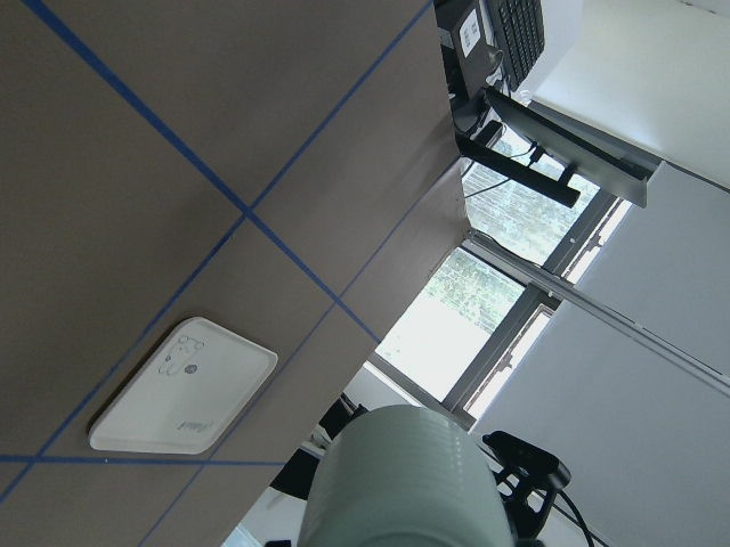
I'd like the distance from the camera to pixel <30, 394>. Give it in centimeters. 60.0 centimeters from the camera.
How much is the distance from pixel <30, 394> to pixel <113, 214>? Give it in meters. approx 0.235 meters
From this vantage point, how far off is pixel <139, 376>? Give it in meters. Roughly 0.719 meters.
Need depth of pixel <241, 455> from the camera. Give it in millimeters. The depth is 1064 millimeters.
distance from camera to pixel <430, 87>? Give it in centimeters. Approximately 90.0 centimeters.
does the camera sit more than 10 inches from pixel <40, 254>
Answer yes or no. yes
